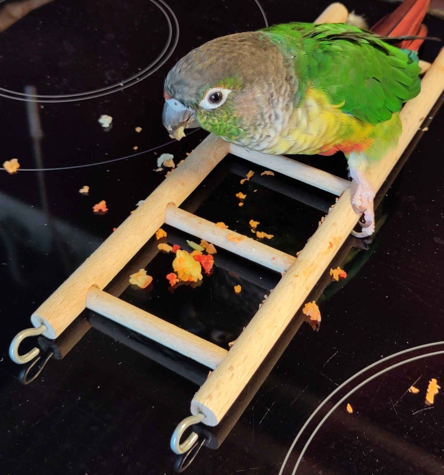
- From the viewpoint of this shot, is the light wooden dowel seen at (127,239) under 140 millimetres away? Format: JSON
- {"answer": false}
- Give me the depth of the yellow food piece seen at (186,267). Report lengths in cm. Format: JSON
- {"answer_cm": 35.2}
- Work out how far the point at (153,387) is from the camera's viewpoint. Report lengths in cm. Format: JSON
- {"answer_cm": 32.1}
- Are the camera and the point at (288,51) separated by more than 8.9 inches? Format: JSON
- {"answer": true}
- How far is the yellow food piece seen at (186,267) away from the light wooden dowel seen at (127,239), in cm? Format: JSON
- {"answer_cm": 3.0}
